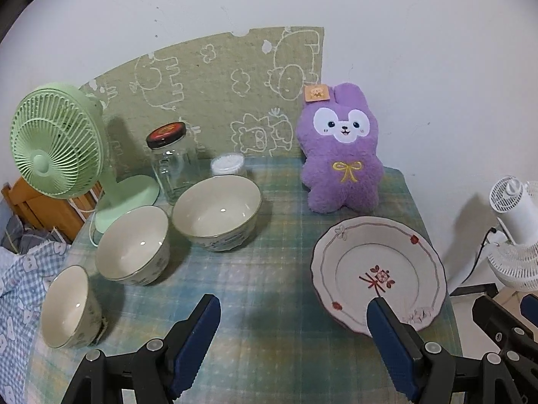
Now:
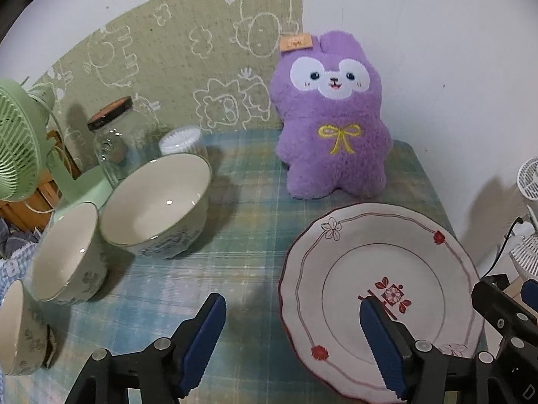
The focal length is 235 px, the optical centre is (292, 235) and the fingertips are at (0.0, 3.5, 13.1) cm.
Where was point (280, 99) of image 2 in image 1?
[305, 139]
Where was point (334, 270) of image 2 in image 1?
[343, 259]
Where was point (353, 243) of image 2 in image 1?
[356, 243]
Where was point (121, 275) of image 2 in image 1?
[178, 264]
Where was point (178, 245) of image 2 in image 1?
[238, 240]
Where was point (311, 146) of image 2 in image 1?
[328, 176]
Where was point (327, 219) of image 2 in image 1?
[339, 226]
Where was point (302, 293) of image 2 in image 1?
[324, 272]
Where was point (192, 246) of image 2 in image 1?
[243, 243]
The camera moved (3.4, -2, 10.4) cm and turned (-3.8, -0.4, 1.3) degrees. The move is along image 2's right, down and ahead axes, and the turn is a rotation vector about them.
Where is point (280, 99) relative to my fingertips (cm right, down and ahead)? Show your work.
Same point in image 1: (305, 139)
Lens distortion: too large to triangulate
Depth ≈ 23.6 cm
Right of the camera ≈ -1.3 cm
Down from the camera ≈ -15.5 cm
Offset = (right, down, depth) − fingertips = (-1.3, -15.5, 23.6) − (0.0, 3.5, 13.1) = (-1.3, -19.0, 10.5) cm
Between the fingers? no
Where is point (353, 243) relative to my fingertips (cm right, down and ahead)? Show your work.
Same point in image 1: (356, 243)
Lens distortion: small
With the camera's turn undone = (356, 243) rotated by (3.8, 0.4, -1.3) degrees = (358, 226)
Disparity in y = 226 − 243 = -17 px
Pixels from centre = 226 − 235 = -9 px
Depth = (focal length × move down − pixels from centre × move ahead) / disparity = (235 × (-2) − (-9) × 10.4) / (-17) = (-470 − (-93.6)) / (-17) = -376.4 / (-17) = 22.1 cm
Right of the camera ≈ 5.9 cm
Down from the camera ≈ 0.8 cm
Offset = (right, down, depth) − fingertips = (5.9, 0.8, 22.1) − (0.0, 3.5, 13.1) = (5.9, -2.7, 9.0) cm
Between the fingers? no
